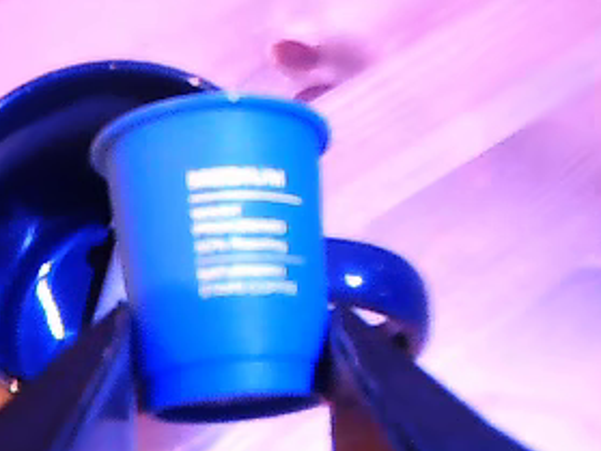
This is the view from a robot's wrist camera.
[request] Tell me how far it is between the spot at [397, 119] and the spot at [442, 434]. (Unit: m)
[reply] 0.243 m
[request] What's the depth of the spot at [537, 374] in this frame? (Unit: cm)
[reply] 30.8 cm
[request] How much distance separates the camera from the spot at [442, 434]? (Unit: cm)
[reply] 9.9 cm
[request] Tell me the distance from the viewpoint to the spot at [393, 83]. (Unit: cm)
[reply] 34.0 cm
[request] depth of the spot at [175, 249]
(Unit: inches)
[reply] 4.8 in
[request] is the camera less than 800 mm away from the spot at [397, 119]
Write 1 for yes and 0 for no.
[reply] 1
